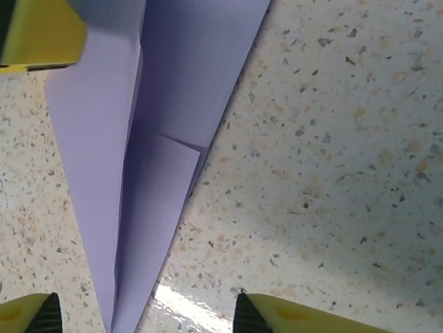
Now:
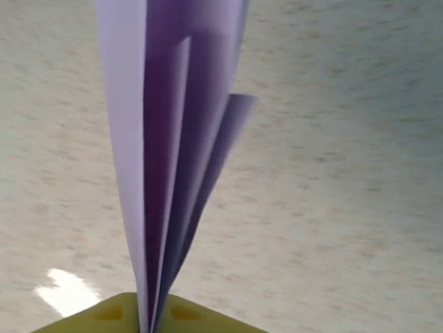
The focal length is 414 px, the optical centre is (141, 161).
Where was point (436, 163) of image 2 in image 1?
out of view
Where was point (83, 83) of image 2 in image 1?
hidden
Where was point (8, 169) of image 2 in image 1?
out of view
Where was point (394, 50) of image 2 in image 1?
out of view
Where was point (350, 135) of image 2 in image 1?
out of view
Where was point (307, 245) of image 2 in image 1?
[322, 175]
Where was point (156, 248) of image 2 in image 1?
moved
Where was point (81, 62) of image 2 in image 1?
out of view
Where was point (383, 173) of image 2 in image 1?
[431, 37]
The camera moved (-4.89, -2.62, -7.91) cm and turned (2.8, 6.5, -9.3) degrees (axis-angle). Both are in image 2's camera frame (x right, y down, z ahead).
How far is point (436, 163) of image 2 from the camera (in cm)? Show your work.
In image 1: out of view, so can't triangulate
Depth by eye: about 21.8 cm
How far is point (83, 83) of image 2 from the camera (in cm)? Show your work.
In image 1: hidden, so can't triangulate
Depth by eye: about 31.4 cm
